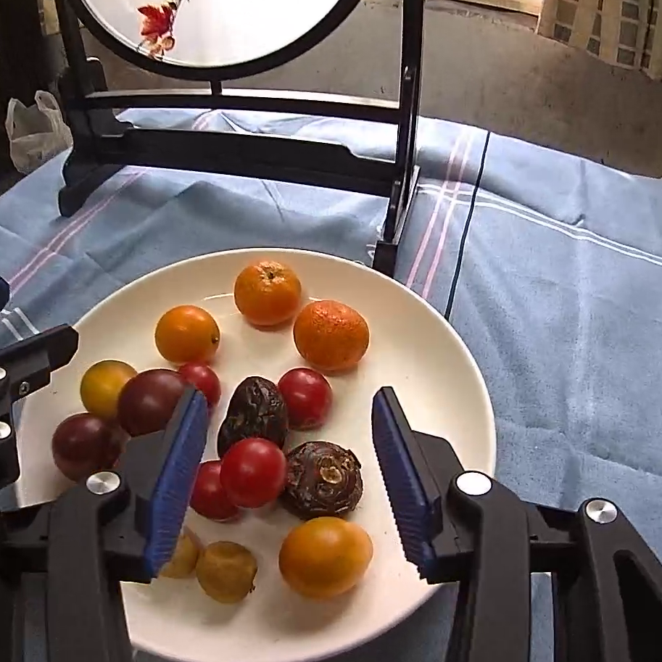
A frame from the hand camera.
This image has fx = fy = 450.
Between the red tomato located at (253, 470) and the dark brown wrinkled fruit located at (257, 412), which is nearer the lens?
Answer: red tomato
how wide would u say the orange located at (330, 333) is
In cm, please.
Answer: 4
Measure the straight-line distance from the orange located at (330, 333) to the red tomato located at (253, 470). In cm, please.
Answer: 10
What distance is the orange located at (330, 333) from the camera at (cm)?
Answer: 25
